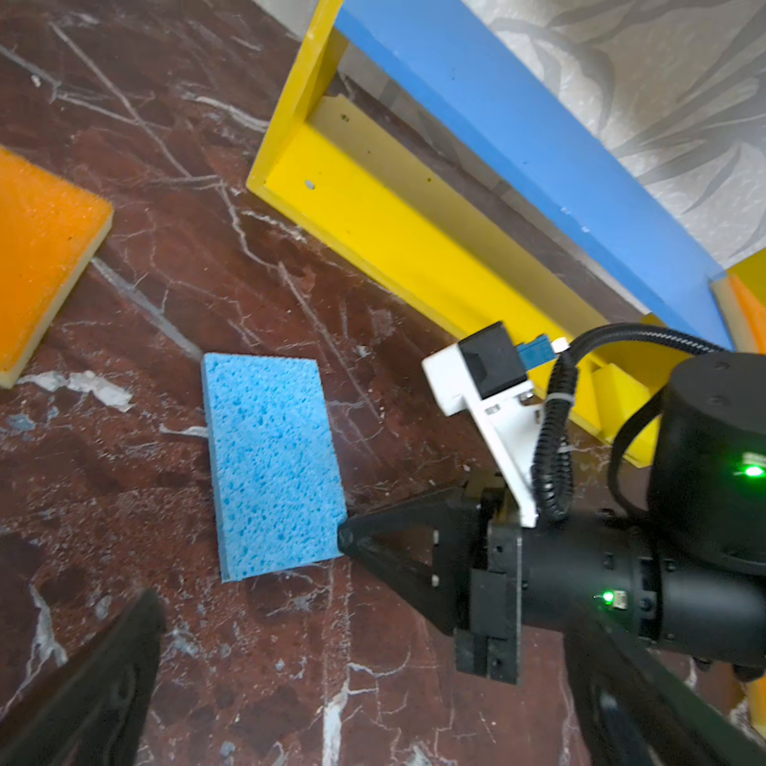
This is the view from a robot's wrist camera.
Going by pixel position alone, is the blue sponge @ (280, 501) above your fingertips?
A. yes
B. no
A
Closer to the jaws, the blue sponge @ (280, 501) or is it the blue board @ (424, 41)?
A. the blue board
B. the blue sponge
B
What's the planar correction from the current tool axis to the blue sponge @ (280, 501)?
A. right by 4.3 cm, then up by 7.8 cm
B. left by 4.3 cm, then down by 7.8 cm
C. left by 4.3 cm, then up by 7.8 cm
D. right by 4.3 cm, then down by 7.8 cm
B
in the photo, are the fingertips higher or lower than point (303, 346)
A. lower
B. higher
A
